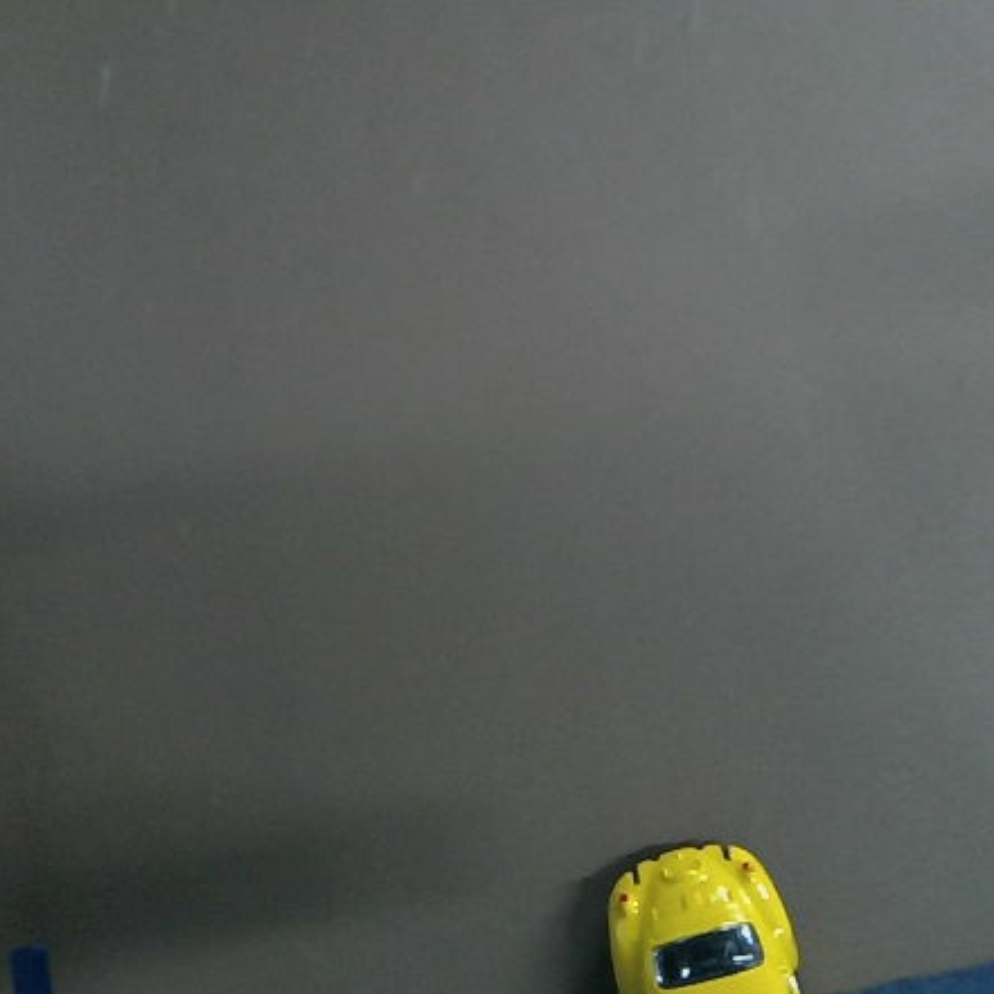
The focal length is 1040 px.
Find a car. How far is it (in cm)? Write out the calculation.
Position in the image: (704, 945)
Edges: (619, 989), (796, 955)
Apparent size = √((796 - 619)² + (989 - 955)²) = 180 px
True size ≈ 4.5 cm
Depth = focal length × true size / apparent size = 1040 × 4.5 / 180 = 26.0 cm
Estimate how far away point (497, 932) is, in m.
0.28
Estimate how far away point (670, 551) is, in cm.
29.5
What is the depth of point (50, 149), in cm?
30.6
